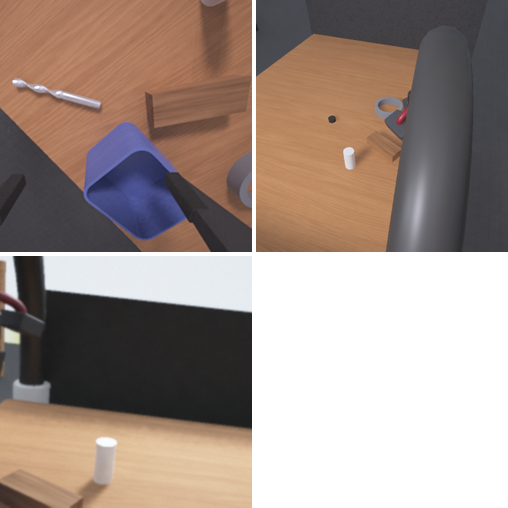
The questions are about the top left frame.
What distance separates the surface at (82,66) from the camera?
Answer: 7.0 inches.
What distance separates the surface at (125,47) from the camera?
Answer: 7.2 inches.
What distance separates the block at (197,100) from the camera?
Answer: 7.7 inches.
